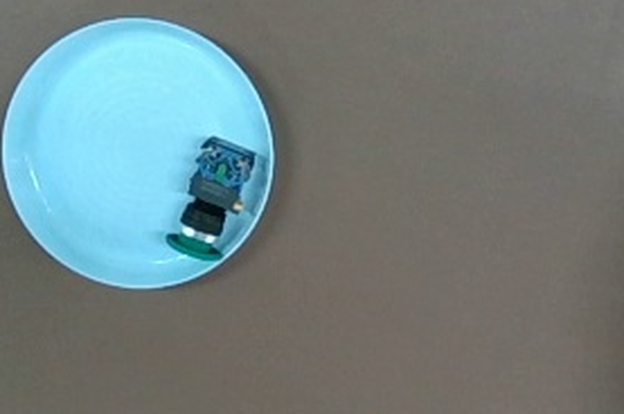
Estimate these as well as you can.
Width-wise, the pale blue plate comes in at 187 mm.
